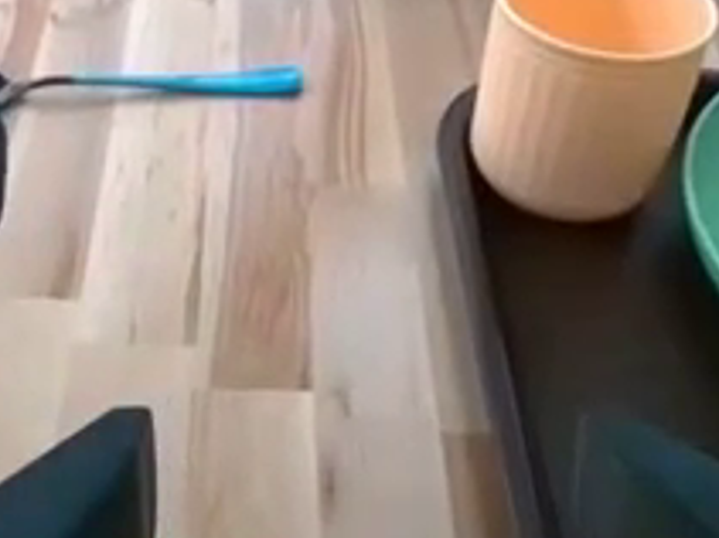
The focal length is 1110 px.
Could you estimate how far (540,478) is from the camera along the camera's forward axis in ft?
1.244

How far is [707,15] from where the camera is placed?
0.440 m

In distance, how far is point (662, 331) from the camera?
0.433m

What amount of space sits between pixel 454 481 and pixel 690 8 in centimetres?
21.5

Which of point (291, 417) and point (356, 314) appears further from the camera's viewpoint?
point (356, 314)

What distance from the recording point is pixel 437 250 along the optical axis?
46.6 cm

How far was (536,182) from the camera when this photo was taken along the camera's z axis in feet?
1.518

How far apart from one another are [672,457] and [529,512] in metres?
0.281

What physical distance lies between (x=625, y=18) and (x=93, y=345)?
258 millimetres

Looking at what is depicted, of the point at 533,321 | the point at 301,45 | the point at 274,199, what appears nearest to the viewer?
the point at 533,321

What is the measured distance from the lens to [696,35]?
1.448ft

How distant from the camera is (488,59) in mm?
462

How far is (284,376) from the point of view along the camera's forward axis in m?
0.408

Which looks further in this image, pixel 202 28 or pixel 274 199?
pixel 202 28

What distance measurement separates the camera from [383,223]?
0.476 metres

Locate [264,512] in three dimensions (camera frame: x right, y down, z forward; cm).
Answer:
(-3.2, 8.1, 36.4)

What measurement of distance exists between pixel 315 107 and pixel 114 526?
1.509ft

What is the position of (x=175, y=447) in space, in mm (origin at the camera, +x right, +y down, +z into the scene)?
(-64, 62, 379)

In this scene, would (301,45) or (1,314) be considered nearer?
(1,314)

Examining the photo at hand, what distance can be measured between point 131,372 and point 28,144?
5.92 inches

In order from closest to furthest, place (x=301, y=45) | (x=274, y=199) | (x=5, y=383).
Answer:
(x=5, y=383)
(x=274, y=199)
(x=301, y=45)

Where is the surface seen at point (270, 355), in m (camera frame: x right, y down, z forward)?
(-0.034, 0.033, 0.414)

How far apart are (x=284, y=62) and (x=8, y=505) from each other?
49.6cm
